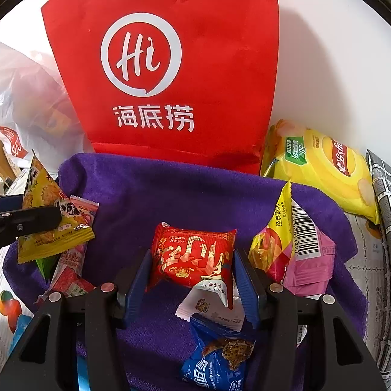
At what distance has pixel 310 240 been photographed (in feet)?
0.30

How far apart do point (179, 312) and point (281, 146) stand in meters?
0.20

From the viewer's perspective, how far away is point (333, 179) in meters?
0.17

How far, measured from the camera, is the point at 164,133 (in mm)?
178

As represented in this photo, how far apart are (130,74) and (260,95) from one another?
0.11 m

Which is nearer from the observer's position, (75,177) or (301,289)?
(301,289)

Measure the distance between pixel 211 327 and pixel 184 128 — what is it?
169mm

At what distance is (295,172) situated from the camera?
175 mm

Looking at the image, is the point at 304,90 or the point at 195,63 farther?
the point at 304,90

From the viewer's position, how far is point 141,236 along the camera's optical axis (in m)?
0.18

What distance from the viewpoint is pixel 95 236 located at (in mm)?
182

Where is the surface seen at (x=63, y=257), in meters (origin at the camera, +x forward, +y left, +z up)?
(0.145, 0.134, -0.061)

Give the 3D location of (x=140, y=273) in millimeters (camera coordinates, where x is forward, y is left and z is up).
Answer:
(86, 28, -40)

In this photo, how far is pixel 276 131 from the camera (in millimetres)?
216

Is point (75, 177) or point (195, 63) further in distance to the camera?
point (75, 177)

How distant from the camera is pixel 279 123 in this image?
0.737 ft

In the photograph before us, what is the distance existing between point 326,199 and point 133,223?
0.20 metres
